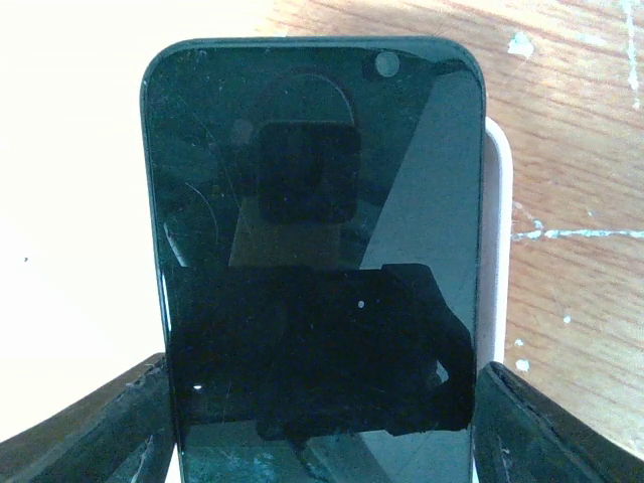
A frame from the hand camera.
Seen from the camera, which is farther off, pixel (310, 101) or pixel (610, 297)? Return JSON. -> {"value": "pixel (610, 297)"}
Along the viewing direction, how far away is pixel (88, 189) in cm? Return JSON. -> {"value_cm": 13.9}
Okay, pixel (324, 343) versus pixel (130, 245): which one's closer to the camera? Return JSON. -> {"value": "pixel (324, 343)"}
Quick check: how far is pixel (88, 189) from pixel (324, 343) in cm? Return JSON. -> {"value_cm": 10.6}
